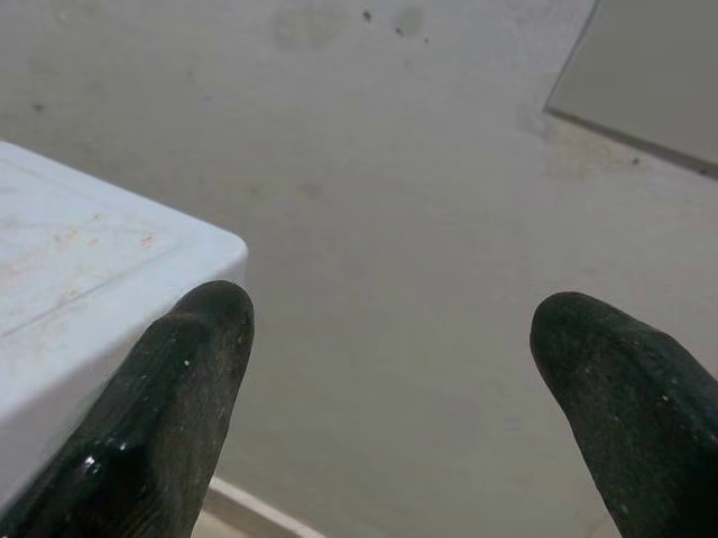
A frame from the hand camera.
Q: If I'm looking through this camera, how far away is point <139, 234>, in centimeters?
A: 26.5 cm
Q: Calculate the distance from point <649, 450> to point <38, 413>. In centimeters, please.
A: 19.3 cm
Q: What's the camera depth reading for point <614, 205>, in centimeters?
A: 40.9 cm
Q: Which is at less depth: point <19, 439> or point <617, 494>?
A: Point <617, 494>
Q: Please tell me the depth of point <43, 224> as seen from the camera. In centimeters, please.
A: 24.7 cm
